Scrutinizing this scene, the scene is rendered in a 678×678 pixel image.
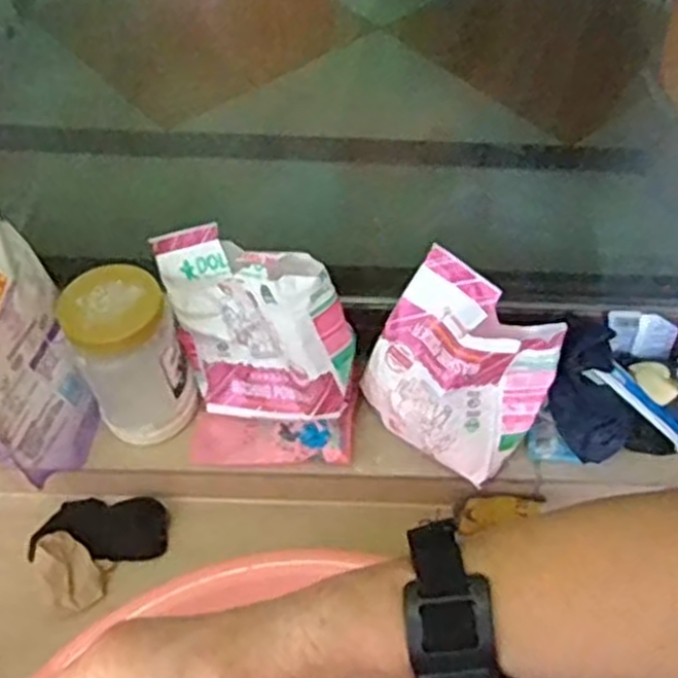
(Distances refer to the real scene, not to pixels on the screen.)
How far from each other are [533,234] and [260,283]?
12.39 inches

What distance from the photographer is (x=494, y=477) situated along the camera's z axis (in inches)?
32.99

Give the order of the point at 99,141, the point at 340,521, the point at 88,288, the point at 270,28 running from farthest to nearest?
the point at 270,28, the point at 99,141, the point at 340,521, the point at 88,288

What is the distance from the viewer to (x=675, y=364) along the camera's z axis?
0.862 metres

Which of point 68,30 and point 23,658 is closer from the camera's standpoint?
point 23,658

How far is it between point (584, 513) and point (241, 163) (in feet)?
2.705

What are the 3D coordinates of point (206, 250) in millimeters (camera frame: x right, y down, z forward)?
(-123, -83, 792)

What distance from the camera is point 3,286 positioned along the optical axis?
29.72 inches

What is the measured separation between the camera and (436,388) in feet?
2.563

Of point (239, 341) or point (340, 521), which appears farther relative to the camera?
point (340, 521)

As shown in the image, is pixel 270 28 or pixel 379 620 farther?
pixel 270 28

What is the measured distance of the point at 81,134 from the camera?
3.800 feet

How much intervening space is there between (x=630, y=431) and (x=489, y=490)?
159mm

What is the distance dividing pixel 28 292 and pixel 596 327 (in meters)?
0.556

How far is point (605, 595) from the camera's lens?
0.320 m

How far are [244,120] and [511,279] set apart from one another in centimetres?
51.8

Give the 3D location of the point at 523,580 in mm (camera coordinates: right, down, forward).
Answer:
(76, 99, 328)

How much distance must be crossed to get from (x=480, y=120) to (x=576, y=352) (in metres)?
0.513

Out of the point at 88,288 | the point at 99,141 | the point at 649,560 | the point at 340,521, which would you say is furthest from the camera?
the point at 99,141

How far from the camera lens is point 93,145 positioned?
1150mm

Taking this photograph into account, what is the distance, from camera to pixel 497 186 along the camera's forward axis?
34.55 inches

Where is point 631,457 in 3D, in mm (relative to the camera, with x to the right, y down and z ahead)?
(306, 124, 828)

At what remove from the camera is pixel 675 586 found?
12.34 inches
